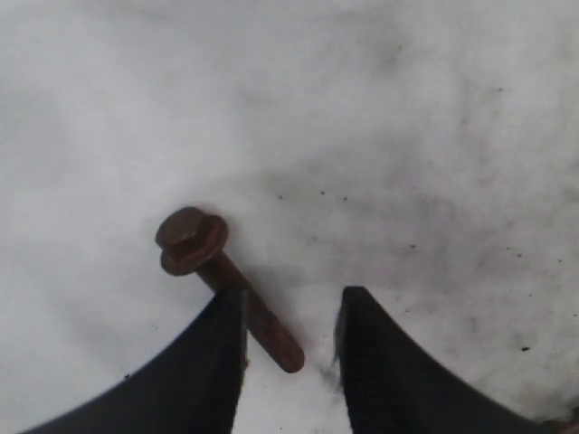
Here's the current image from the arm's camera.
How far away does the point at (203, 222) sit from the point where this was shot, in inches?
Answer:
The depth is 4.9 inches.
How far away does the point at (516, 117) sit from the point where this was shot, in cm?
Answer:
Estimated at 12.9 centimetres.
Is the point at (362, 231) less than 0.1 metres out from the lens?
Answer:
no
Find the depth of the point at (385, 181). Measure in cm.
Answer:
Roughly 13.4 centimetres from the viewpoint.
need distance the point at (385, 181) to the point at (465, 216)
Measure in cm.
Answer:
Looks like 3.1 centimetres.
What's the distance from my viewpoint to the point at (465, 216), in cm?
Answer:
Roughly 14.4 centimetres from the viewpoint.
